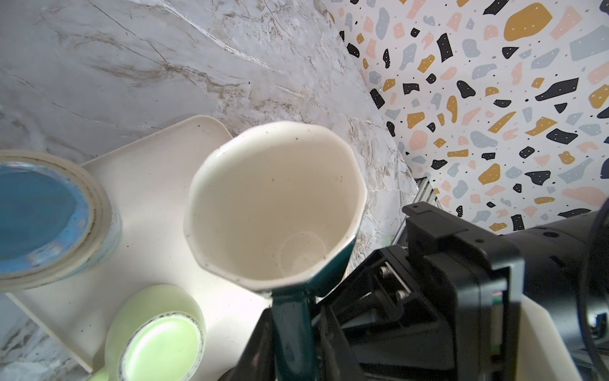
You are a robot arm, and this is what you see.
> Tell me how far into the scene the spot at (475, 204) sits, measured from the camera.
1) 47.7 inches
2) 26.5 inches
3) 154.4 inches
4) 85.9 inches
2
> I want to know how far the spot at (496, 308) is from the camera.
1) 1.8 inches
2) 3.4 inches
2
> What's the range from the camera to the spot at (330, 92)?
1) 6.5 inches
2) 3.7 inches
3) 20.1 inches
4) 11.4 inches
3
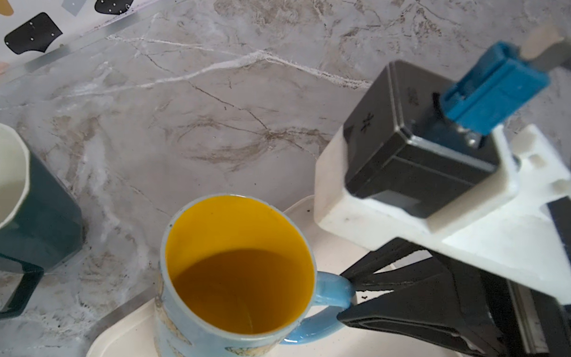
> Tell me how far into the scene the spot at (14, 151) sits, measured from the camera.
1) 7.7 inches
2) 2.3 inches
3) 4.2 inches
1
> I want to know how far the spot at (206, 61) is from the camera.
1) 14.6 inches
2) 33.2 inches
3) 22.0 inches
1
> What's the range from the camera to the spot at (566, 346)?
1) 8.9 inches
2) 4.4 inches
2
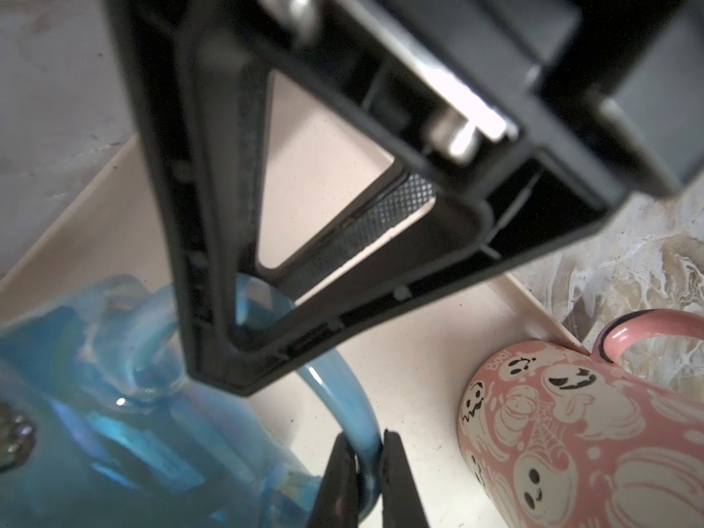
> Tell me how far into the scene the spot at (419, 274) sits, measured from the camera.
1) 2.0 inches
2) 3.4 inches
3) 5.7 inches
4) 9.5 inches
1
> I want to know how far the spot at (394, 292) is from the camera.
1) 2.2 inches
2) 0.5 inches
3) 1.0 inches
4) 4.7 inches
1
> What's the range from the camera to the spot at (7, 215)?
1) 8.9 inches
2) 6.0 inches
2
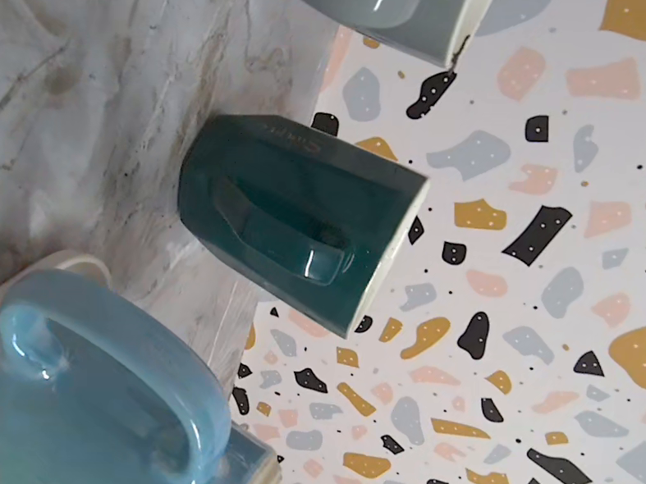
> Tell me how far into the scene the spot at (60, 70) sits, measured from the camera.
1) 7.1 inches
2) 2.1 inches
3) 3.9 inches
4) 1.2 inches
1
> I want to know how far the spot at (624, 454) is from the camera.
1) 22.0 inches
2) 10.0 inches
1
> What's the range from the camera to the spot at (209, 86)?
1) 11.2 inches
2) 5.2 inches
1
